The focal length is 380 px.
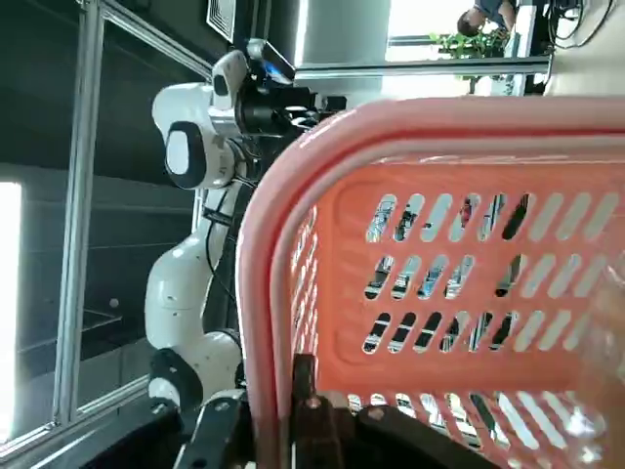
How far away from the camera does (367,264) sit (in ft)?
0.808

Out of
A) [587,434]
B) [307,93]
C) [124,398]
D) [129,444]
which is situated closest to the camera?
[129,444]

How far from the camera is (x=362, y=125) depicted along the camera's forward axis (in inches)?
3.41

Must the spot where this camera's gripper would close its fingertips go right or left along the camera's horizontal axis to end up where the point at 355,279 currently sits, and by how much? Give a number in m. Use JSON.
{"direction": "right", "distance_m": 0.036}

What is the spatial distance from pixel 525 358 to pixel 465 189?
0.127 metres

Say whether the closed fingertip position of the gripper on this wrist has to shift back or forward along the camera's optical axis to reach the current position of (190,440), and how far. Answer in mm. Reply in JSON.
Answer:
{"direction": "back", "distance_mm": 68}

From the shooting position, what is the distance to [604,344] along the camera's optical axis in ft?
0.821

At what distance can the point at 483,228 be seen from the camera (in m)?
0.236

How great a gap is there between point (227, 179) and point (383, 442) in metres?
0.624

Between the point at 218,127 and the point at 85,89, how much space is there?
23.94 inches

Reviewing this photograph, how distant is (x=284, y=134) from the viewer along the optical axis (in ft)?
1.972

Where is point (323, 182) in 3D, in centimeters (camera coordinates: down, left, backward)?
(-1.3, -0.2, -9.0)

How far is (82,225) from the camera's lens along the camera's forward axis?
102.1cm

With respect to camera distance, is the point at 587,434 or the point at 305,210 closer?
the point at 305,210

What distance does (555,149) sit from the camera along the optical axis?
8.7 centimetres

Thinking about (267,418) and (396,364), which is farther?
(396,364)

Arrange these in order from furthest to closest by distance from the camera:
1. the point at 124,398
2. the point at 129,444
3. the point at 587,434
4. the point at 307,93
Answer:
the point at 124,398 → the point at 307,93 → the point at 587,434 → the point at 129,444

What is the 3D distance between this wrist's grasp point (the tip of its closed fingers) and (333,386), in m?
0.112

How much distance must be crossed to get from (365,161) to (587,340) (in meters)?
0.253

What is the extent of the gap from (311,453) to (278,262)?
0.043m

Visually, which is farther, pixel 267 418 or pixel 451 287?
pixel 451 287

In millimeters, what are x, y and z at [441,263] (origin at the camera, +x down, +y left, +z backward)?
(18, -83, -244)

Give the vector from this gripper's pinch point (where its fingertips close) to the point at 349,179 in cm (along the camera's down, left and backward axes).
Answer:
(-8.8, -2.9, -6.8)

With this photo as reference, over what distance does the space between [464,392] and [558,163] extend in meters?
0.159

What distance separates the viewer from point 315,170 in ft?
0.288

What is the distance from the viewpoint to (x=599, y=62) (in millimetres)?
686

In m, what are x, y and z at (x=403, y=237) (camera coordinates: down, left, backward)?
(0.001, -0.058, -0.243)
